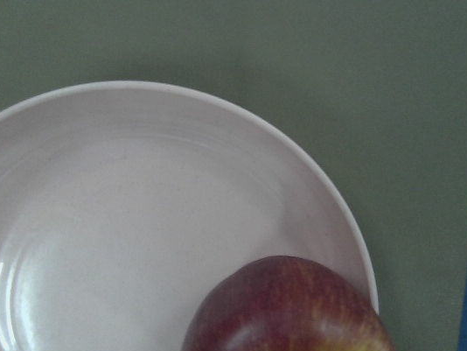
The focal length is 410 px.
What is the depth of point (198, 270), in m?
0.187
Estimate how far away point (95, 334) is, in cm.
18.8
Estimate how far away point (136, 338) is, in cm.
18.8
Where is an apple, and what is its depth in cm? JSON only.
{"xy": [290, 315], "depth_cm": 13.7}
